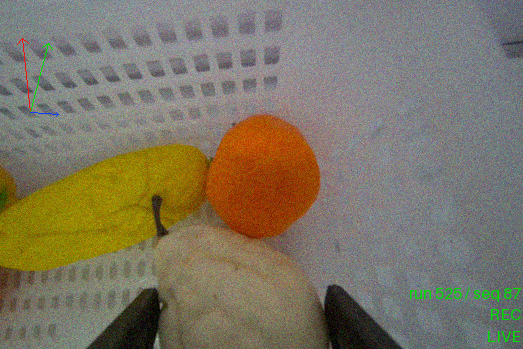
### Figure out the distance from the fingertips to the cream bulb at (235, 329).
About 22 mm.

